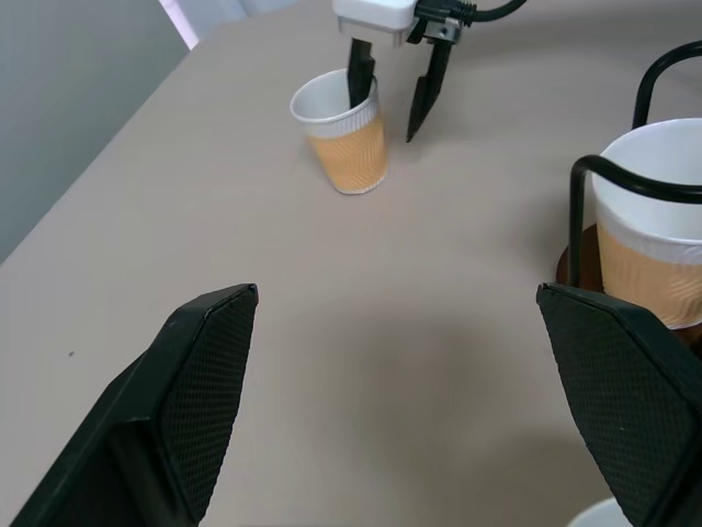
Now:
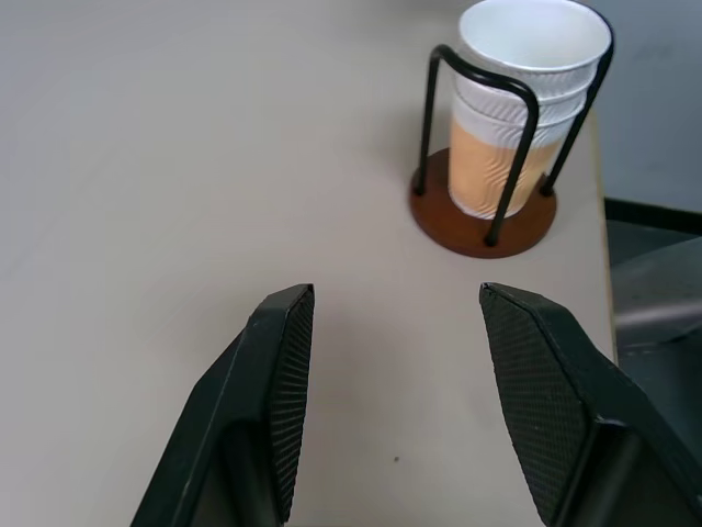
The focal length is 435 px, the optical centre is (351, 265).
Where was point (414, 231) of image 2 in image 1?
hidden
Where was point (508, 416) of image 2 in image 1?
on the gripper
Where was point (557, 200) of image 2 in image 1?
out of view
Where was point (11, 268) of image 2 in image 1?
hidden
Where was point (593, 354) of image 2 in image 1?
on the gripper
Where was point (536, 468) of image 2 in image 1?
on the gripper
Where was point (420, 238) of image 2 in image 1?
hidden
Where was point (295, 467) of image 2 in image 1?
on the gripper
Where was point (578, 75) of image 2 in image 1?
out of view
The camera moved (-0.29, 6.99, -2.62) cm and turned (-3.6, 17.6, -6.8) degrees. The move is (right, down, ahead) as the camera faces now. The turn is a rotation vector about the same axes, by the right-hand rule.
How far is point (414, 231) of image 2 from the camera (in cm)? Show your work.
In image 1: hidden, so can't triangulate
Depth by eye ≈ 30.2 cm
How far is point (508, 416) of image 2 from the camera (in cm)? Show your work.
In image 1: it moves with the camera, so can't triangulate
Depth by eye ≈ 8.8 cm
